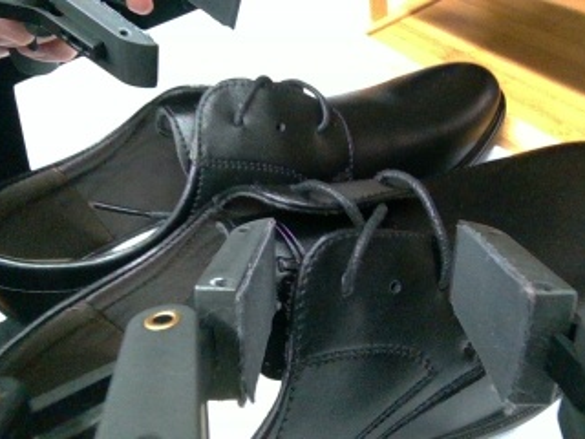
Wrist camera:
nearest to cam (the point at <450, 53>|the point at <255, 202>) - the point at <255, 202>
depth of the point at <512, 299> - 6.9cm
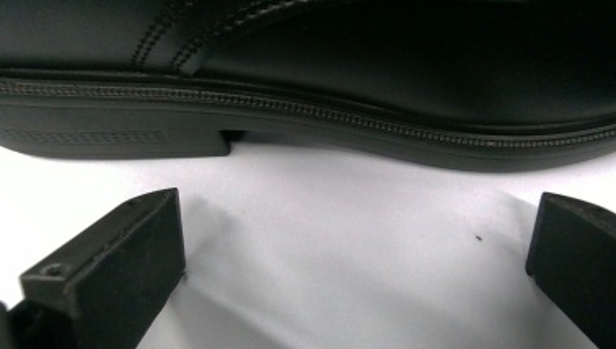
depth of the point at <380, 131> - 9.0cm
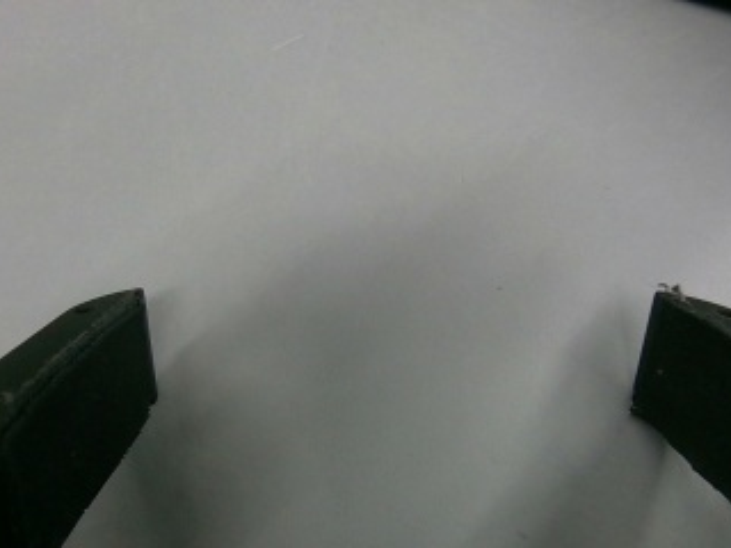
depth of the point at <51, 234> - 12.4cm
